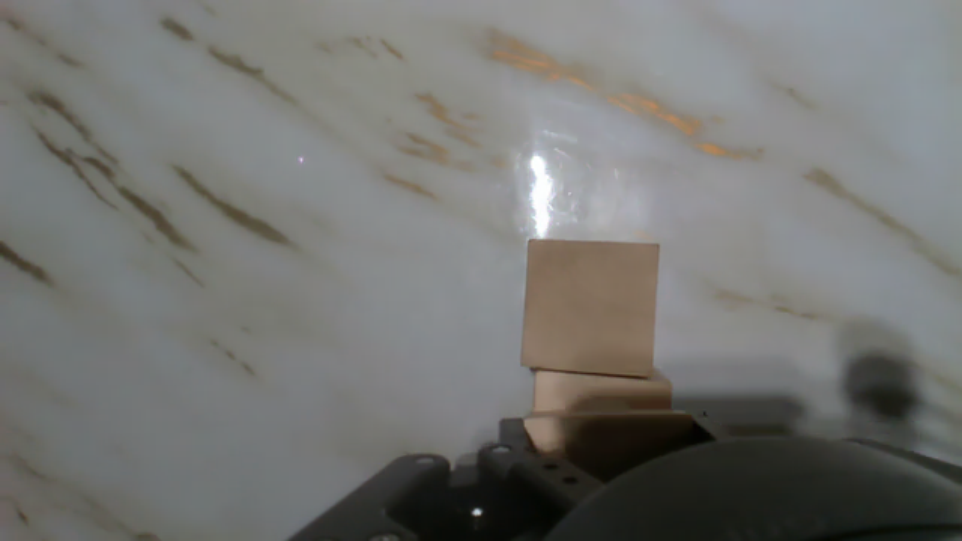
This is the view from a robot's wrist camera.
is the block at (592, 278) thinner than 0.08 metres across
yes
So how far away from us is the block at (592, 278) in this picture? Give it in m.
It's roughly 0.249 metres from the lens.
